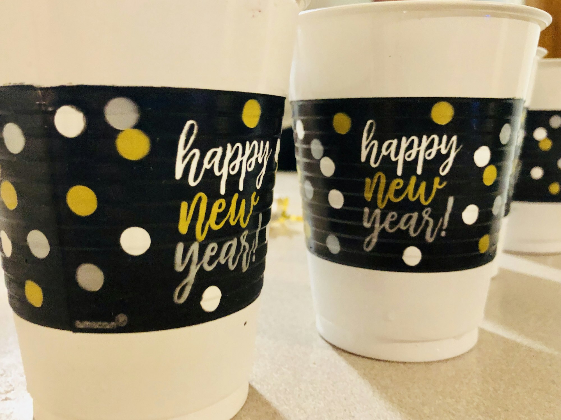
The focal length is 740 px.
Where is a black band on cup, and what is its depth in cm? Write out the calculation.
Location: (405, 180)
Opposite edges: (301, 183), (508, 176)
Size in pixels = sqrt((508 - 301)^2 + (183 - 176)^2) = 207 px
True size ≈ 7.5 cm
Depth = focal length * true size / size in pixels = 740 * 7.5 / 207 = 26.8 cm
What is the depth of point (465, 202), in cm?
27.0
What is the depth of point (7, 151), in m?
0.21
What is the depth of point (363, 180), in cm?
26.8
